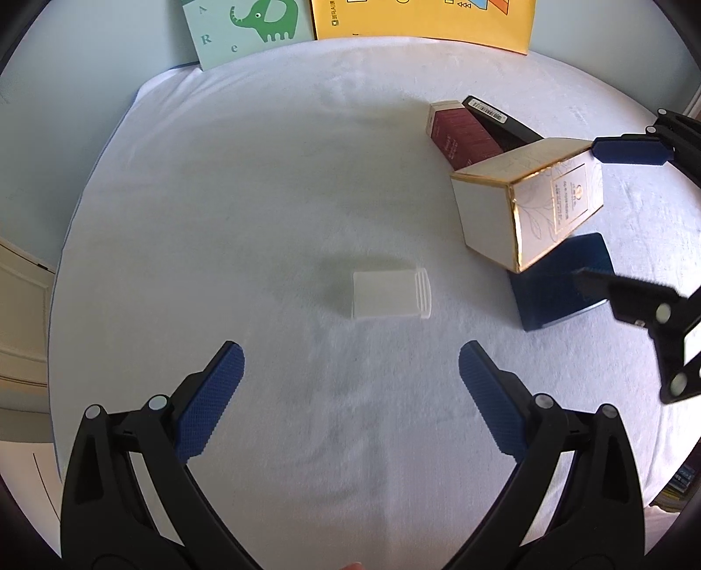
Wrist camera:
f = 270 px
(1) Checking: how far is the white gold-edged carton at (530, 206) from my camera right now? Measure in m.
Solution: From the lens, the white gold-edged carton at (530, 206) is about 0.102 m away.
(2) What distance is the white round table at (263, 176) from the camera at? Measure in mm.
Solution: Relative to the camera, the white round table at (263, 176) sits at a depth of 182 mm.
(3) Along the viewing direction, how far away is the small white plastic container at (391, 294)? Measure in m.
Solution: The small white plastic container at (391, 294) appears at a camera distance of 0.148 m.
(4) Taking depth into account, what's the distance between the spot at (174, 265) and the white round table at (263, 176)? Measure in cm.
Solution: The distance of the spot at (174, 265) from the white round table at (263, 176) is about 9.3 cm.
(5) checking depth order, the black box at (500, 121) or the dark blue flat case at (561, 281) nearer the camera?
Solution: In this photo, of the black box at (500, 121) and the dark blue flat case at (561, 281), the one closer to the camera is the dark blue flat case.
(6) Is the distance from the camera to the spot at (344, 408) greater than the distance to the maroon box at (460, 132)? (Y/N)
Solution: N
